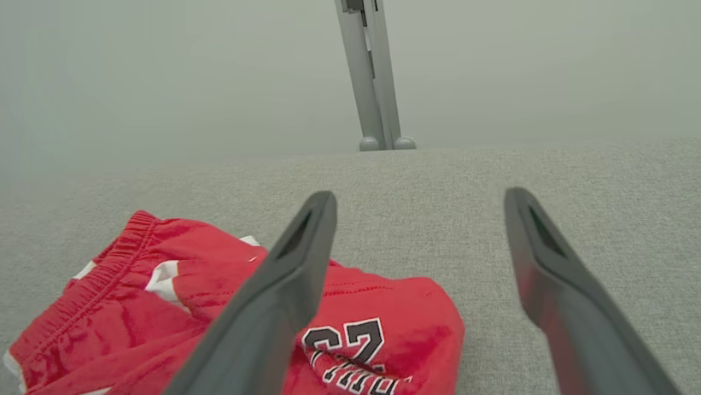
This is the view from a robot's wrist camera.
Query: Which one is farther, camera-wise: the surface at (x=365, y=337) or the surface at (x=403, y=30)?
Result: the surface at (x=403, y=30)
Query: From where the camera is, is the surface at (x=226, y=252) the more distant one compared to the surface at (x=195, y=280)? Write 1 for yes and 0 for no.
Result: 1
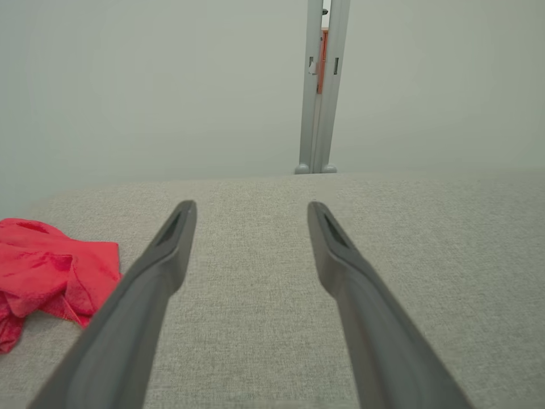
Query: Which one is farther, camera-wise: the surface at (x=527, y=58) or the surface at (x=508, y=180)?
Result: the surface at (x=527, y=58)
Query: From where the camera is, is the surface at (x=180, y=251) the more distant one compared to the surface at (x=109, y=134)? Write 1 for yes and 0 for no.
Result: 0
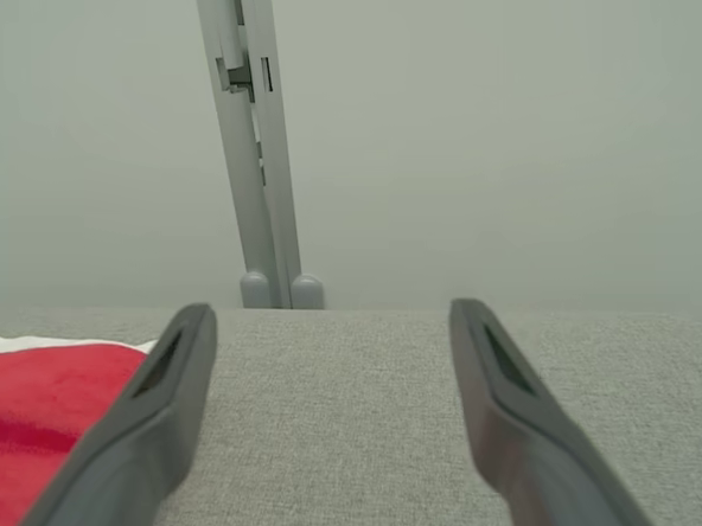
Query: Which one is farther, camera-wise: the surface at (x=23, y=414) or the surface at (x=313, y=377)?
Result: the surface at (x=313, y=377)
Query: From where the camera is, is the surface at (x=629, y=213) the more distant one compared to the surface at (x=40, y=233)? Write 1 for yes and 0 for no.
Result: 0
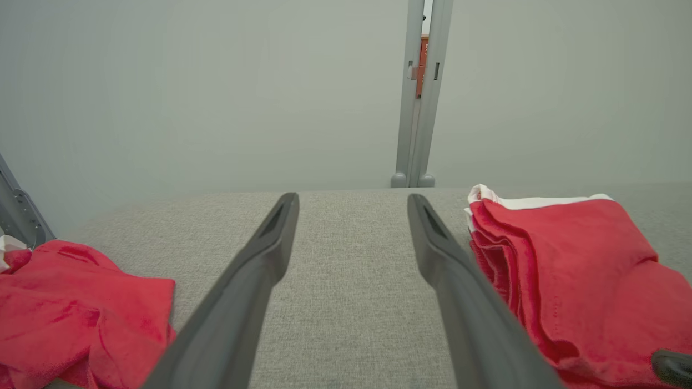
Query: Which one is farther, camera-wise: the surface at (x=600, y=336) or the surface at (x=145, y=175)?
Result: the surface at (x=145, y=175)
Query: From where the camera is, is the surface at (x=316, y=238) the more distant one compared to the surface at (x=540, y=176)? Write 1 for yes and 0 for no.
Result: 0
